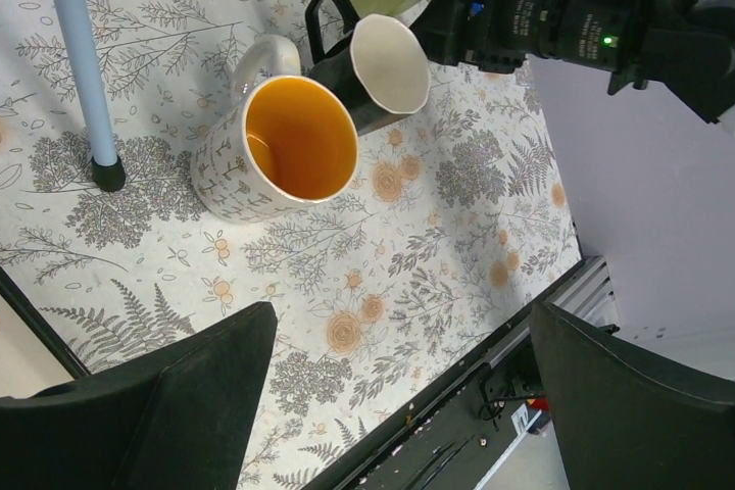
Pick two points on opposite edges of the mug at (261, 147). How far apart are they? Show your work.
Real span ≈ 12.9 cm
Opposite edges: (191, 168), (352, 122)
Span in the image = √((352 − 191)² + (168 − 122)²) = 167 px
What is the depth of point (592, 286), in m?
0.786
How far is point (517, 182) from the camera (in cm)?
66.1
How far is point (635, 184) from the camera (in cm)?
74.0
